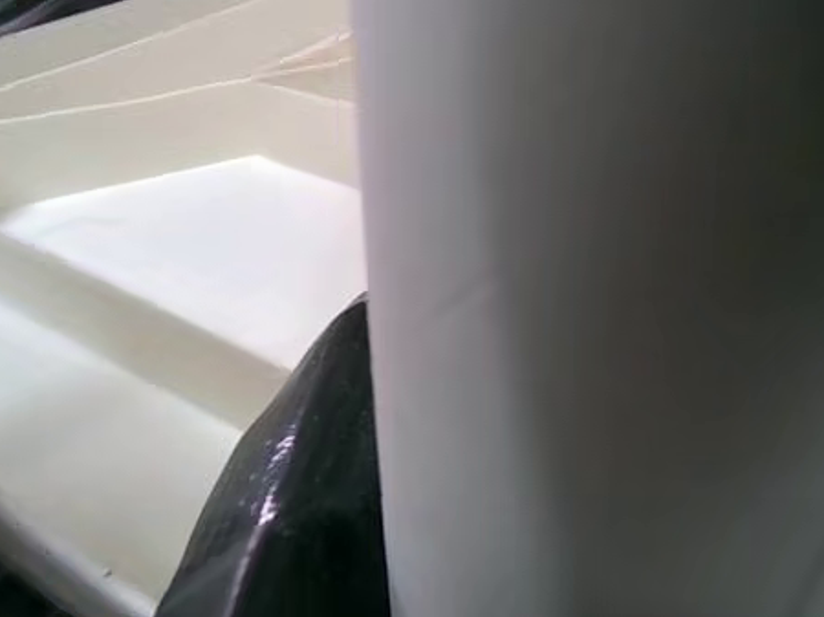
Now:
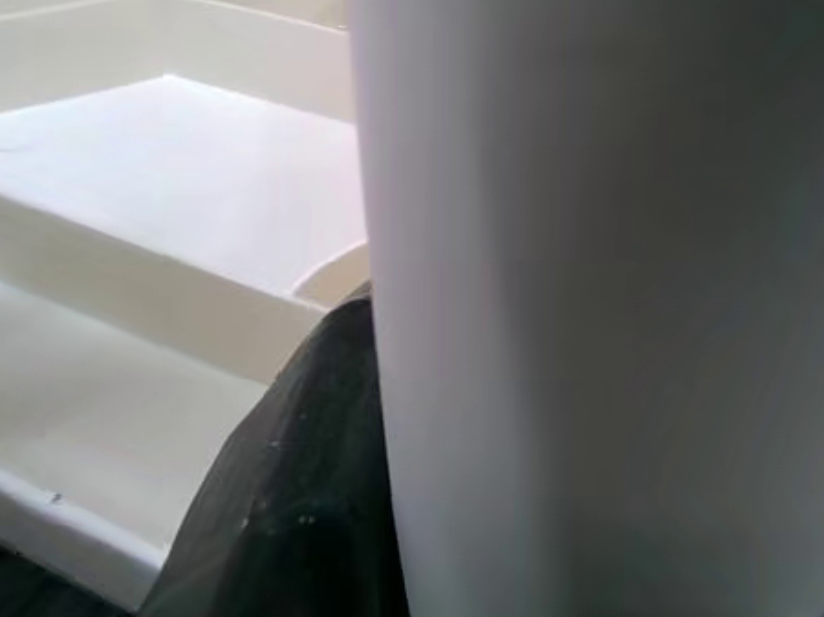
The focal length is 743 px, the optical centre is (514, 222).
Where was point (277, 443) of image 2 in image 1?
on the gripper
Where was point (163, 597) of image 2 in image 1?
on the gripper
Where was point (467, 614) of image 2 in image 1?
out of view
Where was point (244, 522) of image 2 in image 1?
on the gripper
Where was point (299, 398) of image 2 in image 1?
on the gripper
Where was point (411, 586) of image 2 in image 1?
out of view
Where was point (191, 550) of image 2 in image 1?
on the gripper
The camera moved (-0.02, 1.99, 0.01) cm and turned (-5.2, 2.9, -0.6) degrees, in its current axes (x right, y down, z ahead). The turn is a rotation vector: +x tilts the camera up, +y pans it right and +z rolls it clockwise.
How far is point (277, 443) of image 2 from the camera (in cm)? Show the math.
Same point in image 1: it moves with the camera, so can't triangulate
Estimated depth ≈ 6.0 cm
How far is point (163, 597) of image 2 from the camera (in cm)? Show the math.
Same point in image 1: it moves with the camera, so can't triangulate
Estimated depth ≈ 5.6 cm
